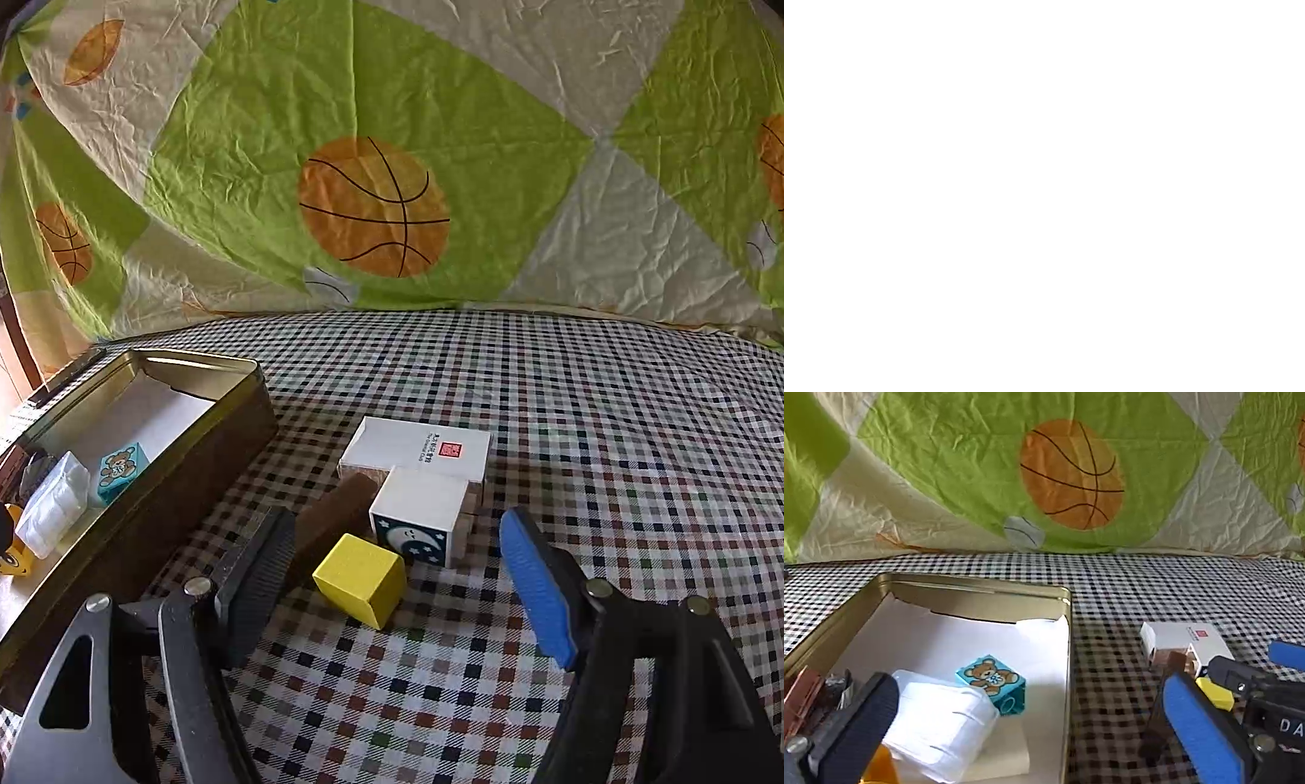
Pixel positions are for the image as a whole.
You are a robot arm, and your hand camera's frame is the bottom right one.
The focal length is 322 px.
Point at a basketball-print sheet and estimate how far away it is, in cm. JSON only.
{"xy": [1039, 407], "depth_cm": 37.9}
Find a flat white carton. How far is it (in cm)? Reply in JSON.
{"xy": [1182, 637], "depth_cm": 26.5}
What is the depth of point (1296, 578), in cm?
43.6
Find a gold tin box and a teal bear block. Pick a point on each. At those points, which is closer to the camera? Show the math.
Gold tin box: at (987, 593), depth ≈ 30.6 cm
Teal bear block: at (991, 679), depth ≈ 20.1 cm
Compare the depths: 20.1 < 30.6
Answer: teal bear block
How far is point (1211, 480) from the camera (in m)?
0.447
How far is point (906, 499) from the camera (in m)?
0.433
